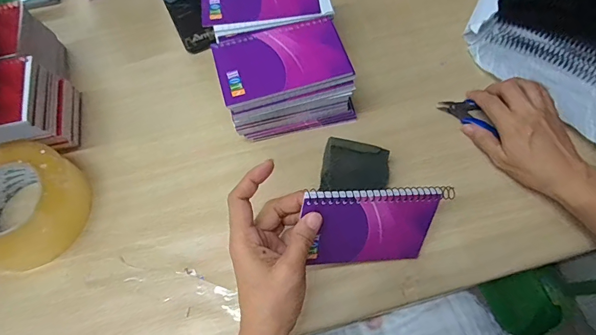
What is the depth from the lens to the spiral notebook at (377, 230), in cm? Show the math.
Opposite edges: (303, 199), (455, 195)
Real size across the view ≈ 13.9 cm
Apparent size = sqrt((455 - 303)^2 + (199 - 195)^2) = 152 px
Focal length ≈ 370 px
Depth = focal length * real size / apparent size = 370 * 13.9 / 152 = 33.8 cm
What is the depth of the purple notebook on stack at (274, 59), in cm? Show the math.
Opposite edges: (218, 80), (343, 45)
Real size across the view ≈ 13.4 cm
Apparent size = sqrt((343 - 218)^2 + (80 - 45)^2) = 130 px
Depth = focal length * real size / apparent size = 370 * 13.4 / 130 = 38.1 cm
